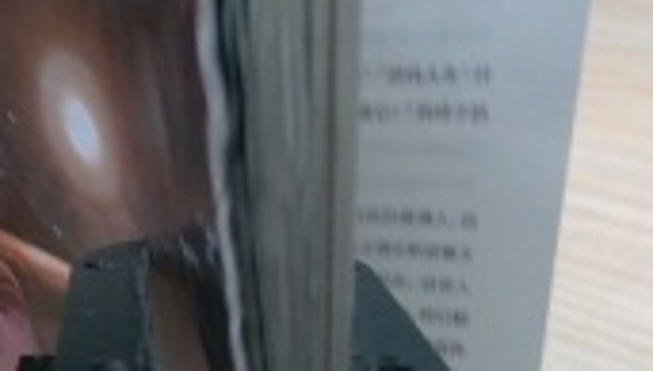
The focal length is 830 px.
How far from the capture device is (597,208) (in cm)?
33.1

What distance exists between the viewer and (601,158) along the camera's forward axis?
1.166ft

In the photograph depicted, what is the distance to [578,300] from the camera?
292 mm

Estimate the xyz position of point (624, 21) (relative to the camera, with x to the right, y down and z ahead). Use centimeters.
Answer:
(13.8, -7.7, 44.7)

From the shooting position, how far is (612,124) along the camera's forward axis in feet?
1.23

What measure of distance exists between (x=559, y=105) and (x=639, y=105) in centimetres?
26.0

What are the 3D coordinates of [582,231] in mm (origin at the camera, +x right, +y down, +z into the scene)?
(88, 17, 321)

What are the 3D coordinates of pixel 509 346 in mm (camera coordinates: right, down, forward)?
(32, 29, 158)

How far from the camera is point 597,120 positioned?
1.237 feet

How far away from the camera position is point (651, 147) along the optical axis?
0.36 m

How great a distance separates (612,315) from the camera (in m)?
0.29

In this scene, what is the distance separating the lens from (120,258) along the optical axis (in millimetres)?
94

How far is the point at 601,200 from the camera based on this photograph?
0.33 m
